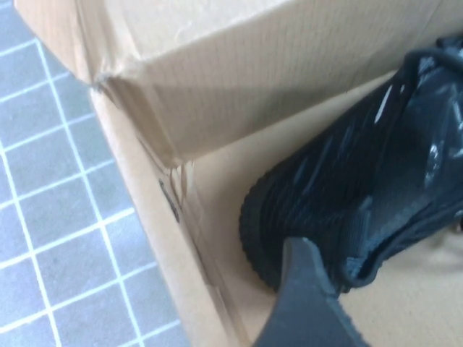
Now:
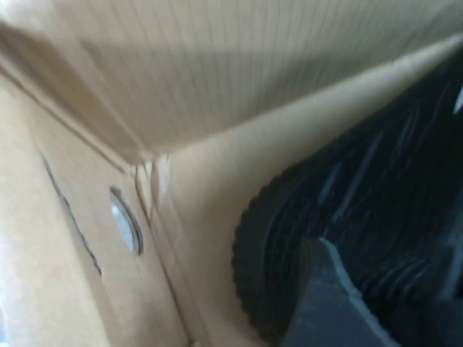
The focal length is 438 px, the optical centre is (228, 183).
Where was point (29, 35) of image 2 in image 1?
[130, 83]
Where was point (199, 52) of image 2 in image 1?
[215, 89]
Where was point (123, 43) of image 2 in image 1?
[174, 86]
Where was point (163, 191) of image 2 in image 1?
[189, 186]
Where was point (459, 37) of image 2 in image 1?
[394, 72]
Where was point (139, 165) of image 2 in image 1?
[173, 168]
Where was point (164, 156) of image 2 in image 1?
[190, 162]
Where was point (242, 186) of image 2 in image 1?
[245, 181]
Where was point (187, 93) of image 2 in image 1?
[207, 115]
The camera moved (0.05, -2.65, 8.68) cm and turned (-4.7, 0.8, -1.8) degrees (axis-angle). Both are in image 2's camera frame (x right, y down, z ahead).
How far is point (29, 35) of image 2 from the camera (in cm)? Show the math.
Match in image 1: (130, 83)
Lens distortion: small
With the camera's turn undone = (130, 83) rotated by (4.7, -0.8, 1.8) degrees = (125, 41)
Parallax in x = 125 - 29 = 96 px
Pixels from centre = 125 - 228 = -103 px
Depth = (focal length * move right - pixels from centre * move ahead) / parallax = (438 * 0.05 - (-103) * 8.68) / 96 = (21.9 - (-894.04)) / 96 = 915.94 / 96 = 9.5 cm
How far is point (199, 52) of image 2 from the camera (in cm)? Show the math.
Match in image 1: (215, 89)
Lens distortion: small
With the camera's turn undone = (215, 89) rotated by (4.7, -0.8, 1.8) degrees = (212, 50)
Parallax in x = 212 - 199 = 13 px
Pixels from centre = 212 - 228 = -16 px
Depth = (focal length * move right - pixels from centre * move ahead) / parallax = (438 * 0.05 - (-16) * 8.68) / 13 = (21.9 - (-138.88)) / 13 = 160.78 / 13 = 12.4 cm
